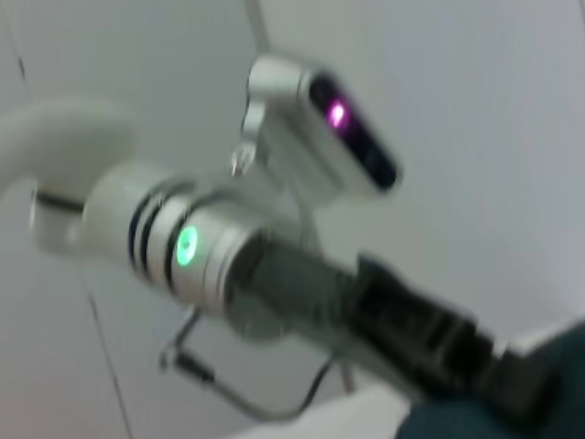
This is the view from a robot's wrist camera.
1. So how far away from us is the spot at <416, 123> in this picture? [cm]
Its depth is about 98.5 centimeters.
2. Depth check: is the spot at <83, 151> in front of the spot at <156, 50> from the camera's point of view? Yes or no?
Yes
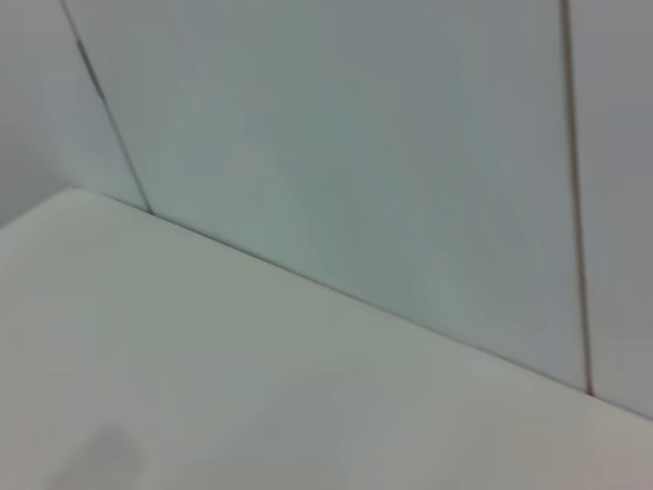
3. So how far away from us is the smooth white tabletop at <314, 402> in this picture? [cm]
Its depth is about 53.7 centimeters.
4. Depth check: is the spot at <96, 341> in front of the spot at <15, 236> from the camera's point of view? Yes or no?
Yes
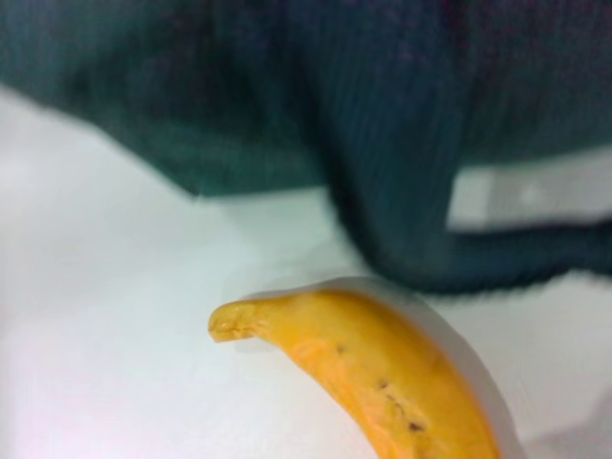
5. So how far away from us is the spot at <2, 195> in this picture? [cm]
Its depth is about 21.6 centimeters.
